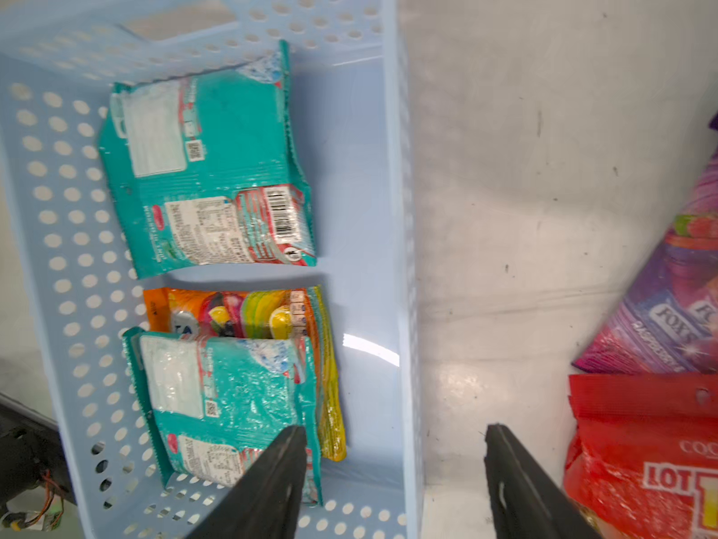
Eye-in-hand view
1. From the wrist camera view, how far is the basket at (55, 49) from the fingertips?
about 286 mm
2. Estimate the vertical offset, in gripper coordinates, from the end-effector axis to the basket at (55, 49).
up 118 mm
